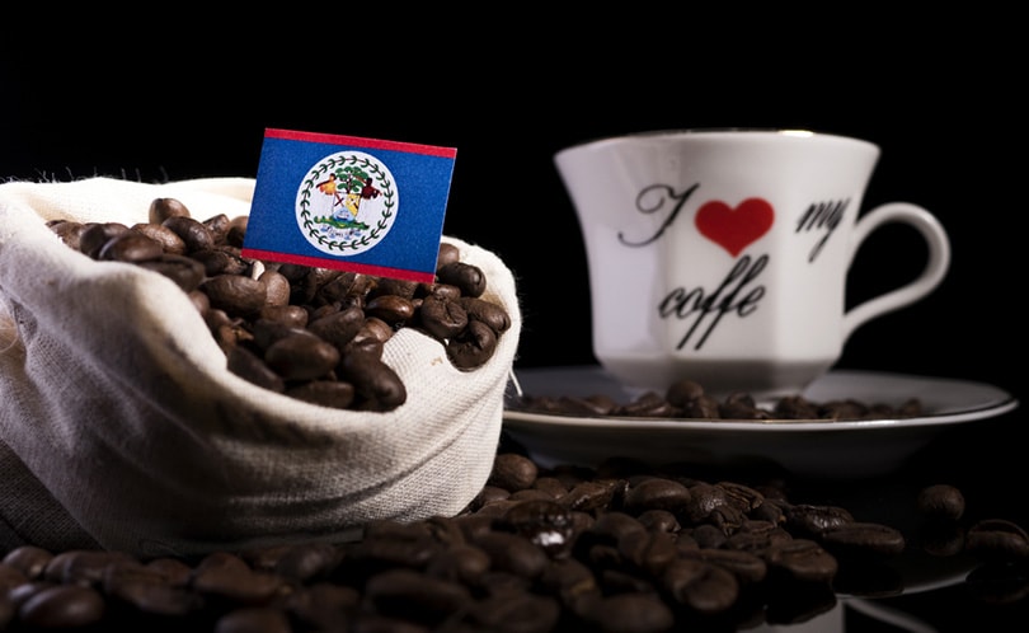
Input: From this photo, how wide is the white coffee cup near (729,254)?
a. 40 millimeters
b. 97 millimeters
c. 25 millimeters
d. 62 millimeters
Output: b.
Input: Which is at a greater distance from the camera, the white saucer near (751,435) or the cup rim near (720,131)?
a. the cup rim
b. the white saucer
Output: a.
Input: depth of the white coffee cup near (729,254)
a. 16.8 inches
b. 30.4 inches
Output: a.
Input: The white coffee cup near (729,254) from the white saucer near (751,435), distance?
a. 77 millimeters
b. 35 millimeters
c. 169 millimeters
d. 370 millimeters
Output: a.
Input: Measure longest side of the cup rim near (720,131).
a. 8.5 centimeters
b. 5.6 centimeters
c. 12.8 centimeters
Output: a.
